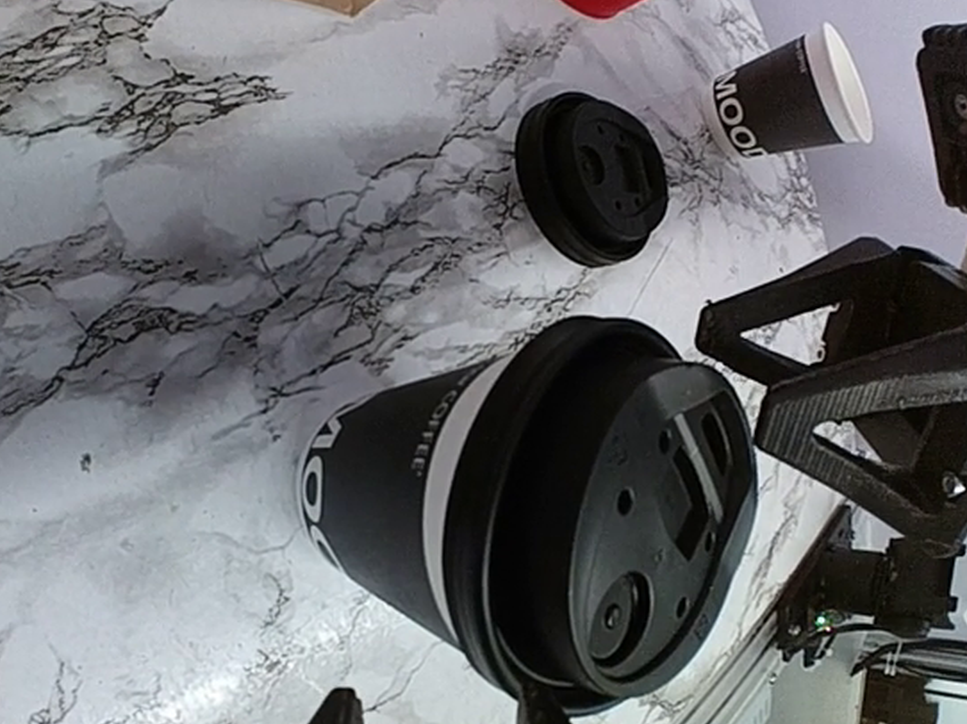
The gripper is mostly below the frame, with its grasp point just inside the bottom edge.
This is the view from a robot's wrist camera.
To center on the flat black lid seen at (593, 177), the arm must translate right.
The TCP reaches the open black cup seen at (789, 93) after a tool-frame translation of twenty-three centimetres to the right, fourteen centimetres up and thirty-one centimetres forward.
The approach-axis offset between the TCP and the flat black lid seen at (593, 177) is twenty-two centimetres.
